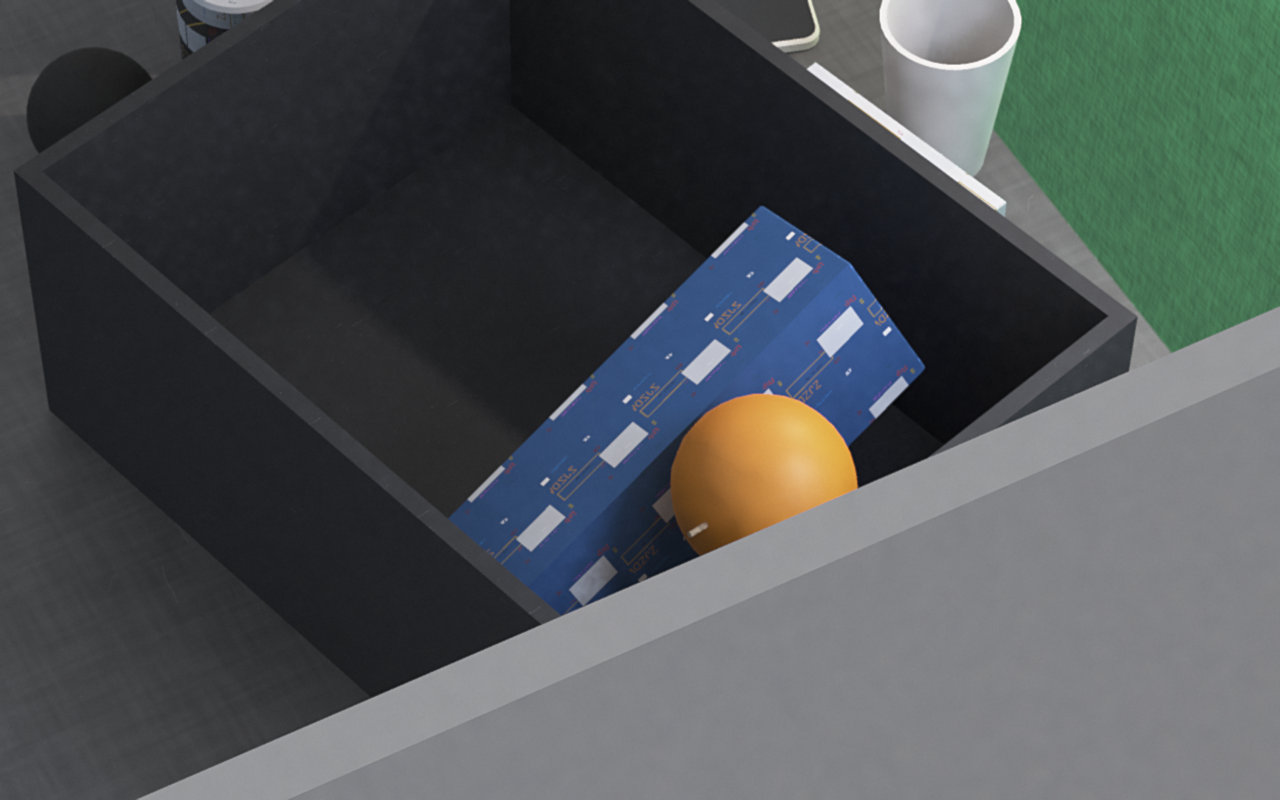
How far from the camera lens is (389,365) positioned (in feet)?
6.829

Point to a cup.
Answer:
(948,71)

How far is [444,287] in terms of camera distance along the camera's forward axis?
2.112 meters

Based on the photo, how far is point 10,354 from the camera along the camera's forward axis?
82.14 inches

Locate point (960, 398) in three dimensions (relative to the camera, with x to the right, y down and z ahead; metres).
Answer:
(0.149, -0.001, 2.020)

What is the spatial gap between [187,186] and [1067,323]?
417 millimetres

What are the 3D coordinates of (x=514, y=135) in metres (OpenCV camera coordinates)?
(-0.063, -0.132, 2.175)

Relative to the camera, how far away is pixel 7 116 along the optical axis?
2183 mm

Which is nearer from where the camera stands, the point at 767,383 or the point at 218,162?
the point at 767,383

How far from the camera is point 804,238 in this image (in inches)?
75.03

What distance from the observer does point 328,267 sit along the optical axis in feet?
6.953

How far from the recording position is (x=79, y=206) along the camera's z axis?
75.60 inches

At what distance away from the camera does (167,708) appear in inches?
77.13

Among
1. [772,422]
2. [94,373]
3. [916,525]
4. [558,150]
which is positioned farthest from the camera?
[558,150]

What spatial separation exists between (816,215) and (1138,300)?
769 mm

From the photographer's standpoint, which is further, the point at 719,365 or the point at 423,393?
the point at 423,393

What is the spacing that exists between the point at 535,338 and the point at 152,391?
219mm

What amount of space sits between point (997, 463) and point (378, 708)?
0.203m
